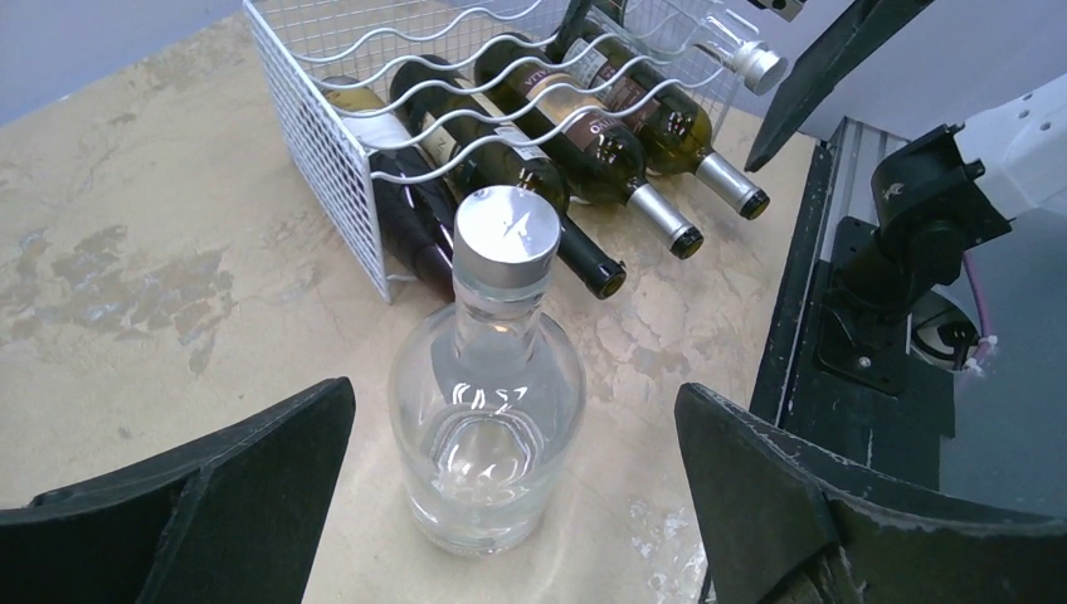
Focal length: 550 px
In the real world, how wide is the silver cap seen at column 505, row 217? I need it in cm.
~3.1 cm
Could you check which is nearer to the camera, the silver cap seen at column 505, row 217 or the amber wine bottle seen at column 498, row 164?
The silver cap
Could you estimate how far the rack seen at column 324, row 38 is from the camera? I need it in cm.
~64.8 cm
